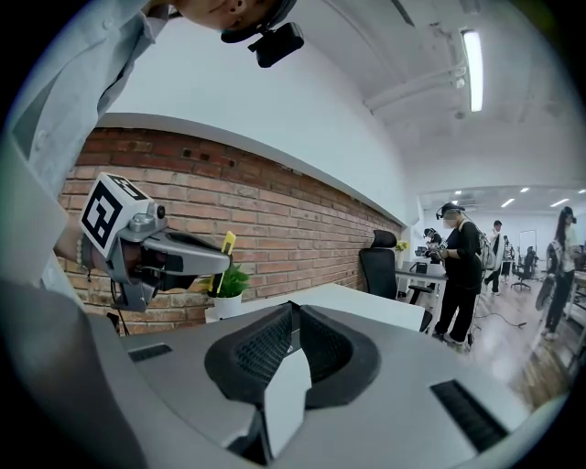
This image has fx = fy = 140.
Depth estimate for the strip at (x=229, y=243), please. -> I'd say 177 millimetres.
Range to pixel (x=253, y=306)? -> About 591 millimetres.
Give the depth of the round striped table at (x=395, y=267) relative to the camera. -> I don't see any round striped table in this image.
Depth to pixel (x=299, y=171), please. -> The depth is 768 millimetres.
